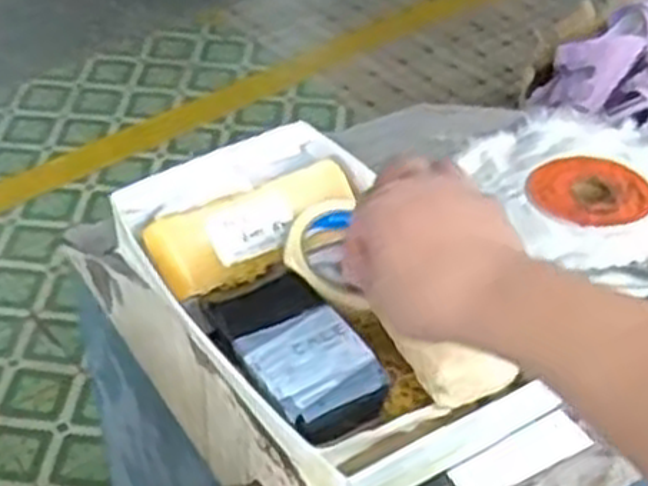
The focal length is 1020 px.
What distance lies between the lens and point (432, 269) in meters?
0.555

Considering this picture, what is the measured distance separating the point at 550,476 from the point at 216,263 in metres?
0.288

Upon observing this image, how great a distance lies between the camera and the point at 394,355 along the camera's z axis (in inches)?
27.21

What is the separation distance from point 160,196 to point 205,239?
0.095 metres

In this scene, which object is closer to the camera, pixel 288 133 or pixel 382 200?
pixel 382 200

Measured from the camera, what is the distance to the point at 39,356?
81.07 inches

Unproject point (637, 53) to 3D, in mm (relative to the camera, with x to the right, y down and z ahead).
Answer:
(479, -290, 1638)

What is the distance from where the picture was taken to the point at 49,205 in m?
2.470

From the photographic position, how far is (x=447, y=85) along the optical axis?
9.584ft

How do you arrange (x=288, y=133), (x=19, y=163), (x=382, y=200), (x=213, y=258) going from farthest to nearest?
(x=19, y=163)
(x=288, y=133)
(x=213, y=258)
(x=382, y=200)

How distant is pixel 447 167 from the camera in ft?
2.153

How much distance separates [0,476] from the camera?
1.823 m

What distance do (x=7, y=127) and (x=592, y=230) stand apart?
2.198m

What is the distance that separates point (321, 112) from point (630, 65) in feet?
4.033

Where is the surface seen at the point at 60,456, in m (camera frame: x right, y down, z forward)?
(-0.499, 0.406, 1.875)

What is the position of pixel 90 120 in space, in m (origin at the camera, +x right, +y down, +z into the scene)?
(-0.623, -0.327, 2.696)

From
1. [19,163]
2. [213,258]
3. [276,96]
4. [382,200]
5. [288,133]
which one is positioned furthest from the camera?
[276,96]

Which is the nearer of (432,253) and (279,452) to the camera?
(432,253)

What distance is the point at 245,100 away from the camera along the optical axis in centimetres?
282.4

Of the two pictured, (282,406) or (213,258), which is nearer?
(282,406)

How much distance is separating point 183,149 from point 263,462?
78.83 inches

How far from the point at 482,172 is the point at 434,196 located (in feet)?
0.767

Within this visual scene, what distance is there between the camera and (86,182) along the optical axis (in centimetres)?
255.4
